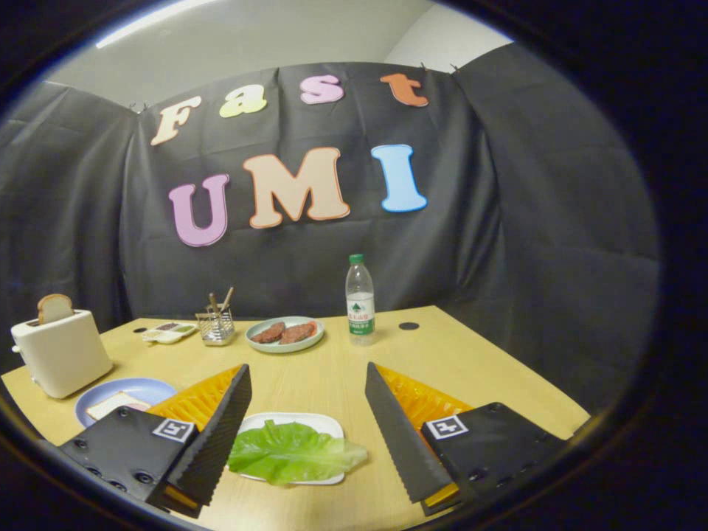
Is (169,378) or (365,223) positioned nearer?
(169,378)

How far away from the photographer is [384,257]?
35.01 inches

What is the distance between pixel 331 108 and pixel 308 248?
2.328 feet

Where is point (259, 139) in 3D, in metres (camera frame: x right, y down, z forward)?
(-0.364, -0.611, 0.817)

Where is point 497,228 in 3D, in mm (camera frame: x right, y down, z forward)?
(615, -179, 884)

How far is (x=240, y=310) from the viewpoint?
0.876 metres

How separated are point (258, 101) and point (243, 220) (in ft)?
2.222

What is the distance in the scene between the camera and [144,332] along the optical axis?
526mm

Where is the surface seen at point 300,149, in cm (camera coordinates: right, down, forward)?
(-19.1, -53.1, 83.9)

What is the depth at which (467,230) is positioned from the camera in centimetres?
87.1

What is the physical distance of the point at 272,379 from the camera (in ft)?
1.297

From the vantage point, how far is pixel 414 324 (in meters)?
0.664

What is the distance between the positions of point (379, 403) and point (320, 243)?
797 millimetres

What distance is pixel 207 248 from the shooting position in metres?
0.846

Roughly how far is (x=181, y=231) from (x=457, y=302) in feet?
3.916

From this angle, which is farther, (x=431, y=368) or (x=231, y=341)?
(x=231, y=341)

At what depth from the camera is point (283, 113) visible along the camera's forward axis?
2.675 feet

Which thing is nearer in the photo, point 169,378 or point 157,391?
point 157,391

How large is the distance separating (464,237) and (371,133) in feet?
1.955

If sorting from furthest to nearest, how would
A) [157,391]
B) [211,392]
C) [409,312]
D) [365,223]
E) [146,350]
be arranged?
[365,223] → [409,312] → [146,350] → [157,391] → [211,392]

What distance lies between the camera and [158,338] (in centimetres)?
51.1

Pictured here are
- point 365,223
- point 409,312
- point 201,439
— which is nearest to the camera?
point 201,439

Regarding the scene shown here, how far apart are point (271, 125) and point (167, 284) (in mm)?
923
